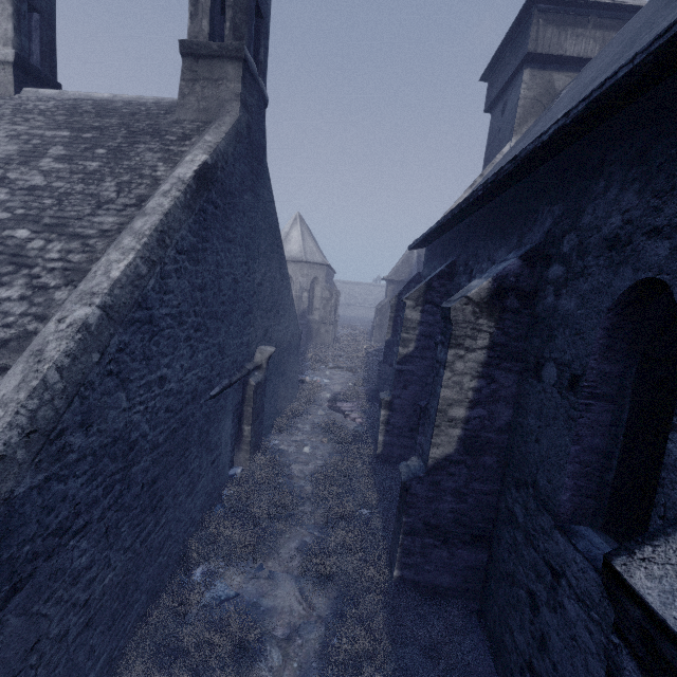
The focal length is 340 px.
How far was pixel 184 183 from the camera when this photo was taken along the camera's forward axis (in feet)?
16.3

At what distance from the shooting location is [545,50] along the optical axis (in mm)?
11617

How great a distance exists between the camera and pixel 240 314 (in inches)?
317

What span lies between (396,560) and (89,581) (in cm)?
419

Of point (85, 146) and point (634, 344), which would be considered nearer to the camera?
point (634, 344)

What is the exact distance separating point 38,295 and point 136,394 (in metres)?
1.47

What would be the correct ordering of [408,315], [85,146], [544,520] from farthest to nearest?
[408,315] > [85,146] > [544,520]

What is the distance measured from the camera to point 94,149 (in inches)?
236

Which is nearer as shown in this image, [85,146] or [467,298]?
[467,298]

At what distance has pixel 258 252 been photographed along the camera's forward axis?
8914 millimetres

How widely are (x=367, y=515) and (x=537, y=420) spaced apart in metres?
4.88

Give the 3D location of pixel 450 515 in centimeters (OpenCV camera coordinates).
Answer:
(176, 280, 535)

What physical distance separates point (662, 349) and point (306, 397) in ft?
45.3

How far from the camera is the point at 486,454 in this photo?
5.20m

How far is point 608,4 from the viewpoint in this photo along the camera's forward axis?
36.6 feet

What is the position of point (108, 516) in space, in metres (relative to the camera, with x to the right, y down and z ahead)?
(-2.51, 1.94, 3.69)

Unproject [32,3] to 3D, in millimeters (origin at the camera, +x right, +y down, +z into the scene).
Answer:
(-7344, -8028, 8117)

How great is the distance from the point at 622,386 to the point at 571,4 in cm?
1485

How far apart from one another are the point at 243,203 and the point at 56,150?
3.26 metres

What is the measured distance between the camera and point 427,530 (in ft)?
17.7

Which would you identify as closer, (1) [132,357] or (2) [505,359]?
(1) [132,357]

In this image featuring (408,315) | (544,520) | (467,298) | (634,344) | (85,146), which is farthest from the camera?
(408,315)

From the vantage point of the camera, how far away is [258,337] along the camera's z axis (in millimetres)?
9609
